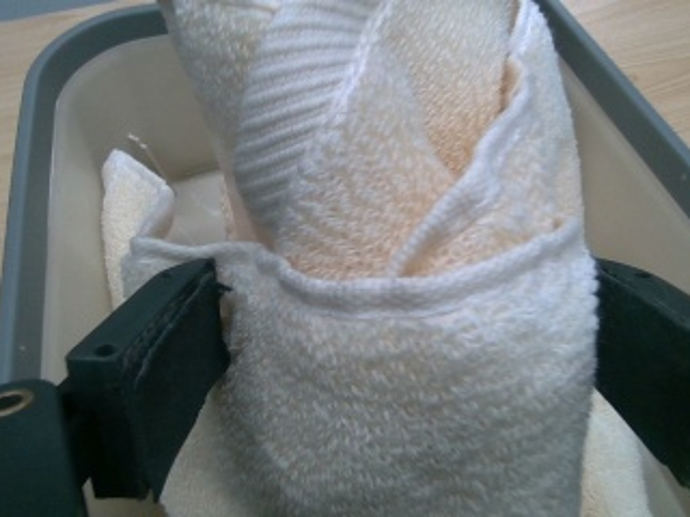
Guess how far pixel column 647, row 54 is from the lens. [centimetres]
29
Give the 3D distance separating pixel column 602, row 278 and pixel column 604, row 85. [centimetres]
10
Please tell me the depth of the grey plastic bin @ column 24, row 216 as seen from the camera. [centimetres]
13
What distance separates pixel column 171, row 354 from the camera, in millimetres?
74
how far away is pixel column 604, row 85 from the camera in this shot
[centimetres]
16
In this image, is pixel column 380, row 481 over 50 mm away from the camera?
yes
